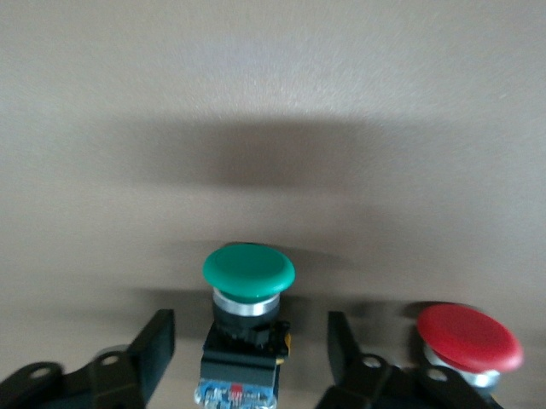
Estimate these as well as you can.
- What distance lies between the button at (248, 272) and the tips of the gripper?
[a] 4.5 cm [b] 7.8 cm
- [a]
